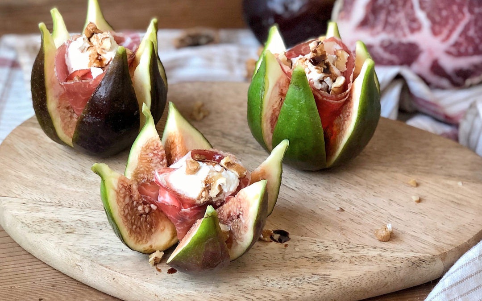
* **the scattered nut fragment located at column 197, row 37 end-to-end length (inches):** 1.0
* **the green fig located at column 313, row 100 span across (inches):** 1.9
* **closer: the green fig located at column 313, row 100 or the scattered nut fragment located at column 197, row 37:** green fig
* **the scattered nut fragment located at column 197, row 37 to the green fig located at column 313, row 100 straight line (inches):** 7.1
